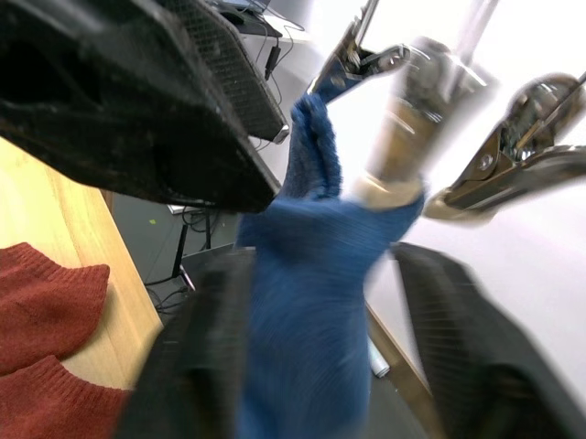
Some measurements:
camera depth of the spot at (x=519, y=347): 6.1 cm
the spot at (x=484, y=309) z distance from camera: 6.8 cm
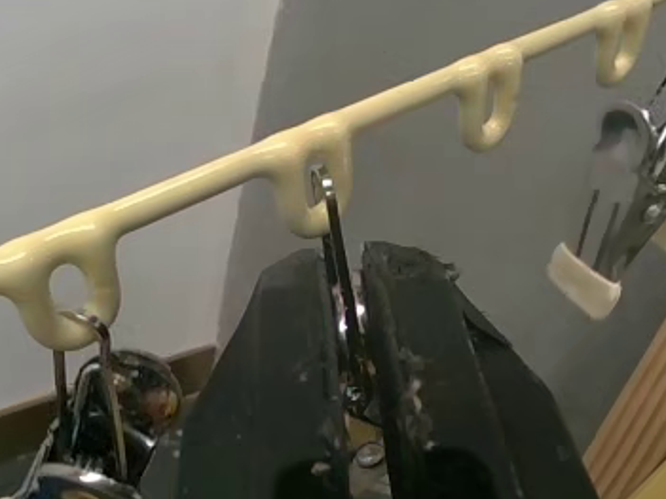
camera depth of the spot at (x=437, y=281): 8.7 cm
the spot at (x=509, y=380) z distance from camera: 7.3 cm
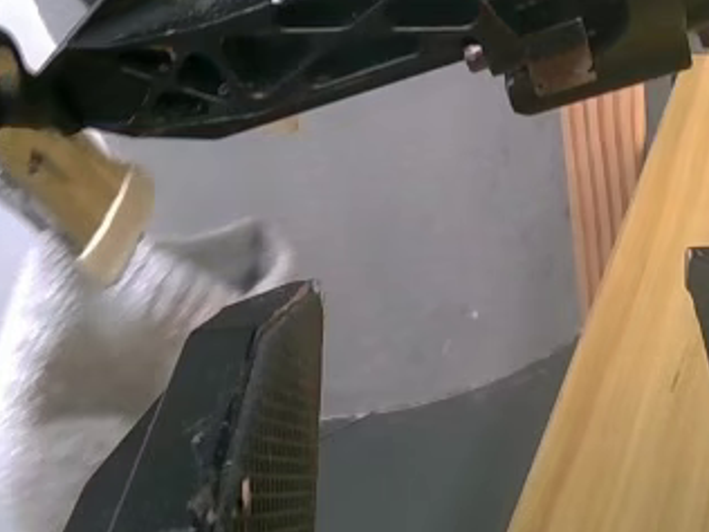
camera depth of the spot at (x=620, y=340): 35.3 cm
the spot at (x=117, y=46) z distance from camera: 13.2 cm
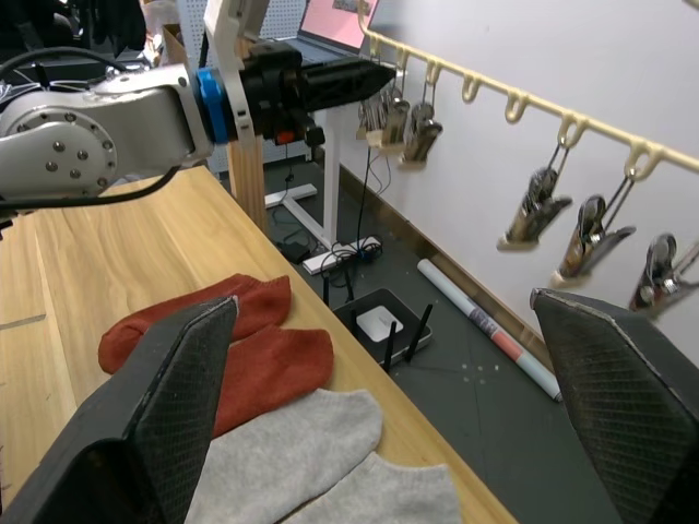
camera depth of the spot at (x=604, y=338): 7.7 cm
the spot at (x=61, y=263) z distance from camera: 51.4 cm
